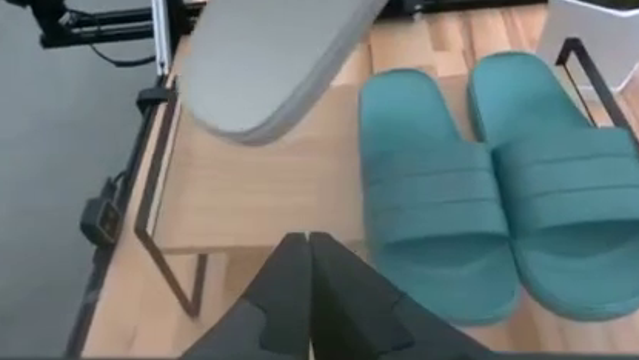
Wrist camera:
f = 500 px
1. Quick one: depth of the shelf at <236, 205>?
45.8 centimeters
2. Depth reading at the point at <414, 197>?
37.9 centimeters
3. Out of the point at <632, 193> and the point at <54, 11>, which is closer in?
The point at <632, 193>
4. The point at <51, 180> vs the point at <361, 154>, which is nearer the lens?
The point at <361, 154>
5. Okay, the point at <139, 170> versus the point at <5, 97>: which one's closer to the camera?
The point at <139, 170>
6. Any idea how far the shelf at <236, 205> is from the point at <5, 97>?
227.0 centimeters
